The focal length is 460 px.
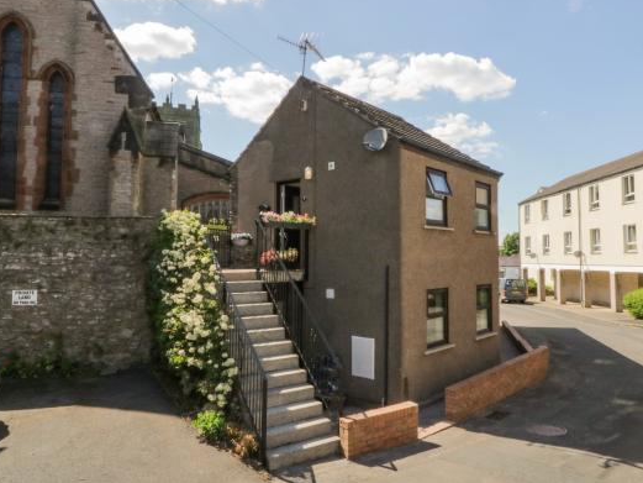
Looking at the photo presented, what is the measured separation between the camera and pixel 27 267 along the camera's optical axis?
443 inches

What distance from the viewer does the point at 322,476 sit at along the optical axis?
695 cm

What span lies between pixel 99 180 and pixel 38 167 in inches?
72.3

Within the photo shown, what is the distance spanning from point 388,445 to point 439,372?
3.44m

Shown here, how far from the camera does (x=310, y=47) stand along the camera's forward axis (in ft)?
40.3

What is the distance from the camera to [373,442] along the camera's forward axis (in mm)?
7829

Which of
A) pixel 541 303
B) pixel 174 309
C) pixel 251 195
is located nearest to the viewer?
pixel 174 309

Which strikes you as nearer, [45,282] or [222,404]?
[222,404]

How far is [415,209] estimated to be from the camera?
1034 centimetres

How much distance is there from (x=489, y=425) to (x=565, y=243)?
91.1 feet

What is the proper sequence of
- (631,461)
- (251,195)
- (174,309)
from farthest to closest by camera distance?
(251,195) → (174,309) → (631,461)

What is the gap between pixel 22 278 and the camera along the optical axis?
11236 millimetres

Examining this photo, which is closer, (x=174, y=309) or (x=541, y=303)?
(x=174, y=309)

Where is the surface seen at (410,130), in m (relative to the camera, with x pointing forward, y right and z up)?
(13.12, 2.63, 3.26)

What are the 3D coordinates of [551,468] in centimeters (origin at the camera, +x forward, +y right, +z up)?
(707, 372, -368)

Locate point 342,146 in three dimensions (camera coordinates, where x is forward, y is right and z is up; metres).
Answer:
(11.04, 0.54, 2.31)

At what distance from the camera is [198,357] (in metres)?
9.16

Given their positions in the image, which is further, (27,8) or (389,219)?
(27,8)

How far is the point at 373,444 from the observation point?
25.7ft

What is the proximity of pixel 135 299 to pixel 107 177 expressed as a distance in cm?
616

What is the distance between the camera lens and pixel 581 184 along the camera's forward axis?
1198 inches

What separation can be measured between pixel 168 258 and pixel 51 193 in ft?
25.8

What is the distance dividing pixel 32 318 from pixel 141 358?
254 centimetres
